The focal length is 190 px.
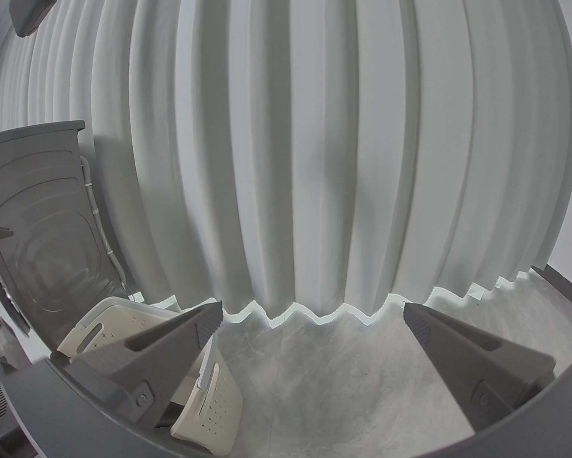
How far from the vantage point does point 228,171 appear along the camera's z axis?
59.8cm

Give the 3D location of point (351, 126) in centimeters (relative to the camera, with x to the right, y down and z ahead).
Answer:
(18.3, -28.9, 48.7)

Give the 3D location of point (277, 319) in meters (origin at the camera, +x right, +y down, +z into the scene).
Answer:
(-0.040, 0.380, 0.791)

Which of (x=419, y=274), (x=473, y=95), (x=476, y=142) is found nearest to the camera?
(x=473, y=95)

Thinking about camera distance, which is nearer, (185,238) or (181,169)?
(181,169)

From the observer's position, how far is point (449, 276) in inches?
26.90

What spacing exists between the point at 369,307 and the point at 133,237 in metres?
0.986

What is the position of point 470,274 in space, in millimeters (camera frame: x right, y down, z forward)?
(788, 225, 624)

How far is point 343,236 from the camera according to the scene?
625 millimetres

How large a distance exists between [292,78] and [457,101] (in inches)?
20.21

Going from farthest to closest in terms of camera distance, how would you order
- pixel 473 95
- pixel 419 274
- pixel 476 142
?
pixel 419 274 → pixel 476 142 → pixel 473 95

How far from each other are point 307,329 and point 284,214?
466mm

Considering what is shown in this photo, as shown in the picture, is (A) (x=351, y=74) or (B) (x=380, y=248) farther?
(B) (x=380, y=248)

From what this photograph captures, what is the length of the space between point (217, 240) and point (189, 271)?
0.252m

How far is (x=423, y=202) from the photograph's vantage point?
0.570m

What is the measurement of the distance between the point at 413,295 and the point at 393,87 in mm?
787

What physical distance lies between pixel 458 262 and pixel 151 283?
1.351 m

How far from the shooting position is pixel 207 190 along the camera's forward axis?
0.575 m

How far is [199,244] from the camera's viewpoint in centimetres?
73.6

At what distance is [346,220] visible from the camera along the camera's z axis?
1.990ft

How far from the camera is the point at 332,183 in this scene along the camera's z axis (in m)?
0.532

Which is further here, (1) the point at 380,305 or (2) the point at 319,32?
(1) the point at 380,305

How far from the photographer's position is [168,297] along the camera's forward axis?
875 millimetres
